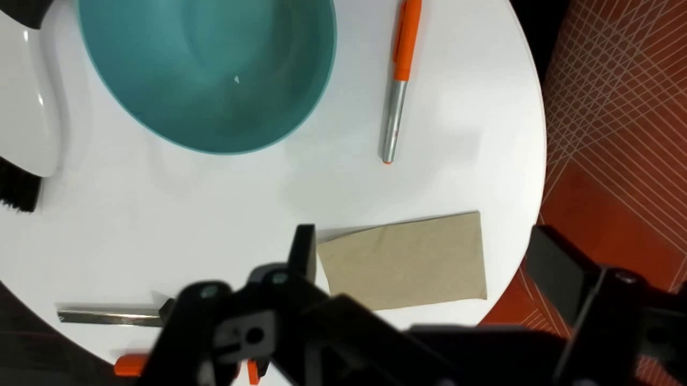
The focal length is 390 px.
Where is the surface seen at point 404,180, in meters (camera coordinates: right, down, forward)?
(0.055, -0.014, 0.377)

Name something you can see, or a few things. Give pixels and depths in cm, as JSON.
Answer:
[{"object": "brown sheet", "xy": [410, 262], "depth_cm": 41.9}, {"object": "orange-and-silver pen", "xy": [400, 80], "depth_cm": 32.7}, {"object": "light blue bowl", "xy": [209, 102], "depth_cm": 32.3}, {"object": "white worktop", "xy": [225, 214], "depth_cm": 40.0}]

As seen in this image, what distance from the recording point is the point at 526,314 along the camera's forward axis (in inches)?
31.17

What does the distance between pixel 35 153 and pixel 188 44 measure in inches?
6.94

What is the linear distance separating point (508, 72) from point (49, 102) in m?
0.384

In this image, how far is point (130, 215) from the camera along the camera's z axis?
40.2 centimetres

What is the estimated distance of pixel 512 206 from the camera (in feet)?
1.267

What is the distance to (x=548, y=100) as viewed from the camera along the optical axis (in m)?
0.665

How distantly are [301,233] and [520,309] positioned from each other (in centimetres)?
76.8

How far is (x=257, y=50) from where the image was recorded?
318 millimetres

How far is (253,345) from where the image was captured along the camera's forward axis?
0.115m

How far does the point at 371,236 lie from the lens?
405 mm

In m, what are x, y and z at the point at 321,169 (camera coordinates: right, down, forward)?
(-0.024, -0.024, 0.374)

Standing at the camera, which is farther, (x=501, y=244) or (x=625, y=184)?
(x=625, y=184)

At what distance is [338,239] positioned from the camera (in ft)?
1.337

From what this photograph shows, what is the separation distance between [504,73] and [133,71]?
0.946 feet

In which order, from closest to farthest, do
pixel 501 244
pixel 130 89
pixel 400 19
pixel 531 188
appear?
pixel 130 89 < pixel 400 19 < pixel 531 188 < pixel 501 244

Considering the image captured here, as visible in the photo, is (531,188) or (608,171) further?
(608,171)
